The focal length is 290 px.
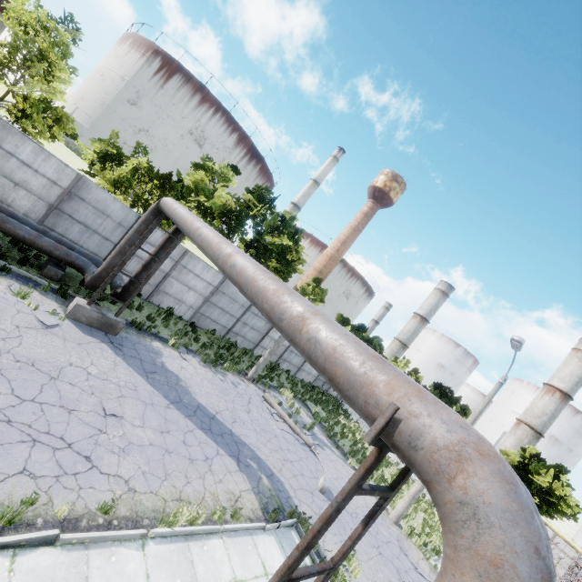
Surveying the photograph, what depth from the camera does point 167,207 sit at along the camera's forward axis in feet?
30.0

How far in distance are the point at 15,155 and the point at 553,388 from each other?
95461mm

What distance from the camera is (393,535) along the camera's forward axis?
12.9 m

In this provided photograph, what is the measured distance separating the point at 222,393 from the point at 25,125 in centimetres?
1494

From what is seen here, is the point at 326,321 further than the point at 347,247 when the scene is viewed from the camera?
No

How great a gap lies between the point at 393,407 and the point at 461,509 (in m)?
0.71

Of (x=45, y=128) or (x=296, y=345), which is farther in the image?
(x=45, y=128)

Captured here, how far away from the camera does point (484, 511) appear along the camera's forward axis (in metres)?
1.77

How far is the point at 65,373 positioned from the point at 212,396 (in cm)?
574

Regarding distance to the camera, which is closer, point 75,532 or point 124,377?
point 75,532

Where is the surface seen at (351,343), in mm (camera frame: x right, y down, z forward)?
(619, 535, 2979)

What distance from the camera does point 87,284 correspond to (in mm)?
10617

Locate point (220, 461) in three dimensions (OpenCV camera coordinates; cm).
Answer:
(-217, 526, 898)

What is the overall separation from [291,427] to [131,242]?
37.7ft

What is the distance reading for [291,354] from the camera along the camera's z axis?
24688 mm

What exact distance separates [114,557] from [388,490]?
16.4 feet

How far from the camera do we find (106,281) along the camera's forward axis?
1024 centimetres

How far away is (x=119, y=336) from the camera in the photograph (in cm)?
1114

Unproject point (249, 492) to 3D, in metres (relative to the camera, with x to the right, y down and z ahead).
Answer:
(-1.24, 6.01, 8.69)

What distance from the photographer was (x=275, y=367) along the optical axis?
23.4 metres

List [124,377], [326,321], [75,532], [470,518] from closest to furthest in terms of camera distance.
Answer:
[470,518] → [326,321] → [75,532] → [124,377]

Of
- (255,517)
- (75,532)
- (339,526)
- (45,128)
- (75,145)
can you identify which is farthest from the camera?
(75,145)

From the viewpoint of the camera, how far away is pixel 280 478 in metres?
10.5
